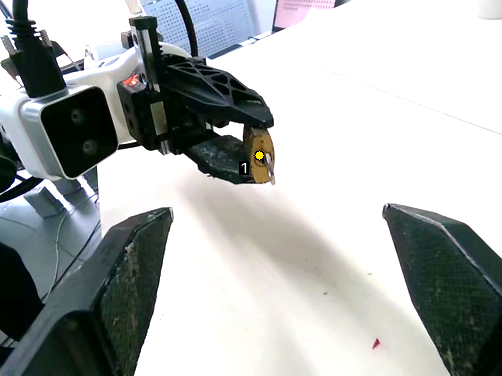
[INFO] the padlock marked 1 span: 0.026 meters
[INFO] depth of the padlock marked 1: 0.141 meters
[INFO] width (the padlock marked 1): 0.012 meters
